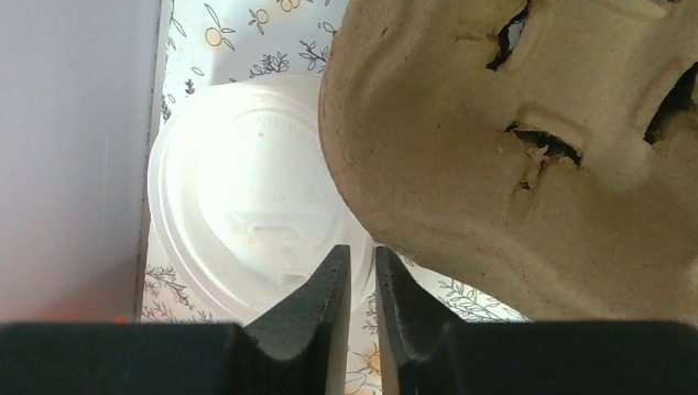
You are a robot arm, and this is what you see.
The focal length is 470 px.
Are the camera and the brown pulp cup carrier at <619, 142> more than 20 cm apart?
No.

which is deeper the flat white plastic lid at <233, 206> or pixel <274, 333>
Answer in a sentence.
That's the flat white plastic lid at <233, 206>.

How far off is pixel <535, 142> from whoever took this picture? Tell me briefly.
13.1 cm from the camera.

